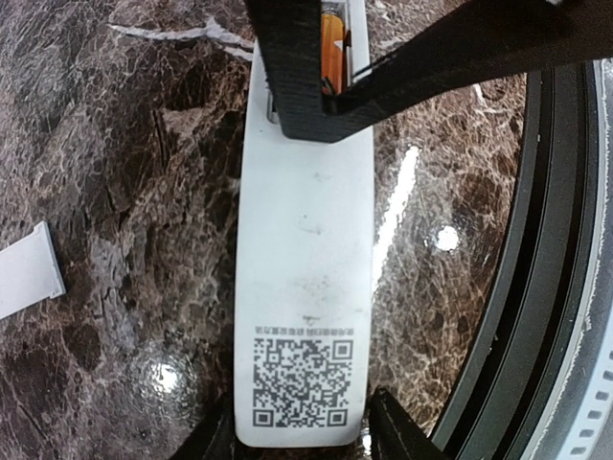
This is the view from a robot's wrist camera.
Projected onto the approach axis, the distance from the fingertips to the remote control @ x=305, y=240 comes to 1.0 centimetres.
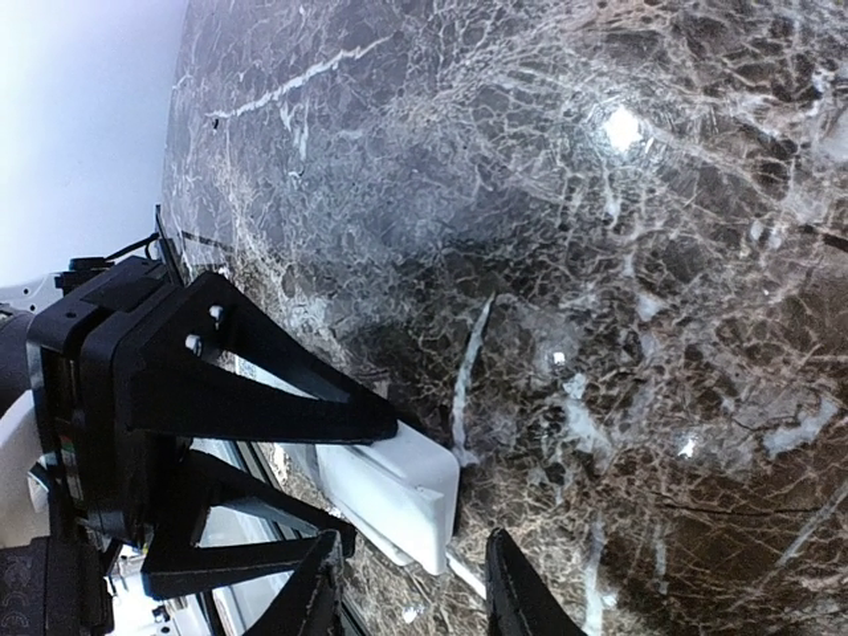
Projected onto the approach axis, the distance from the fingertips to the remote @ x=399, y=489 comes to 2.5 centimetres.
